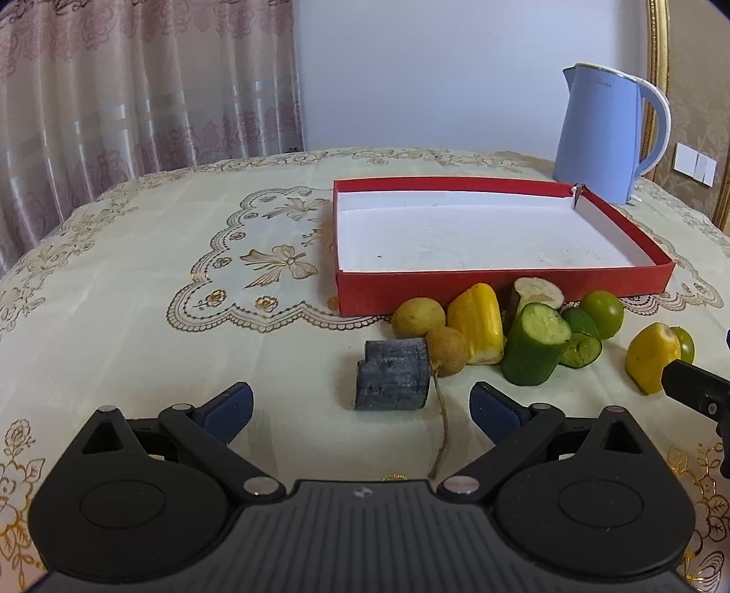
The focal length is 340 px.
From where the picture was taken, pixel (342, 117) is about 118 cm away.
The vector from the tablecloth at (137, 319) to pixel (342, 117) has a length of 121 cm.
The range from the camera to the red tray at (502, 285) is 21 cm.
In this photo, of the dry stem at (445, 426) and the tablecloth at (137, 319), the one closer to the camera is the dry stem.
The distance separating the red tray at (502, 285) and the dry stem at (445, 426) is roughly 10 cm.
